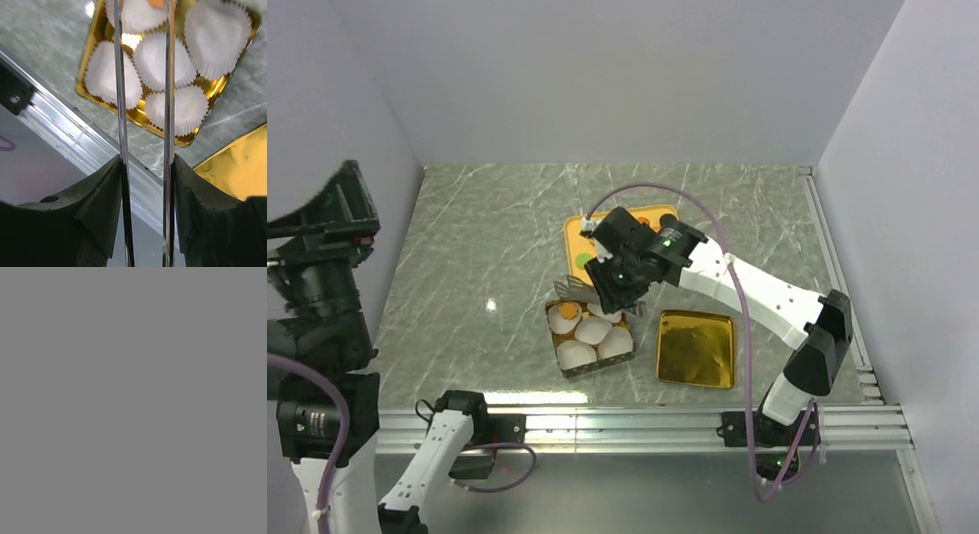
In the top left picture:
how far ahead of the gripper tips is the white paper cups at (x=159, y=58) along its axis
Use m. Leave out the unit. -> 0.170
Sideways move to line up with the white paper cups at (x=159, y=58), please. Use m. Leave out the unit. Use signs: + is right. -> +0.010
